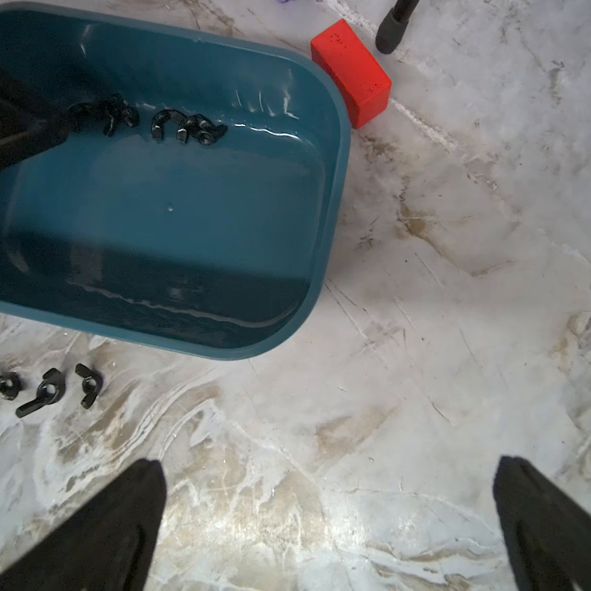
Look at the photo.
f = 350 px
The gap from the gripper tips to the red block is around 23.8 cm.
